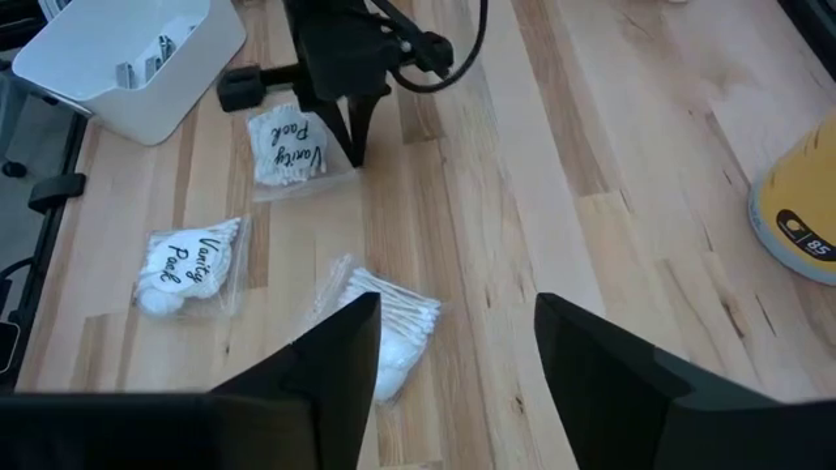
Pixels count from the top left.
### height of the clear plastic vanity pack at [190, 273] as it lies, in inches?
1.1 inches.

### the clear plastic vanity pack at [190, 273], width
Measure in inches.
3.2 inches.

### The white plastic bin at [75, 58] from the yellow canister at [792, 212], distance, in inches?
25.7 inches.

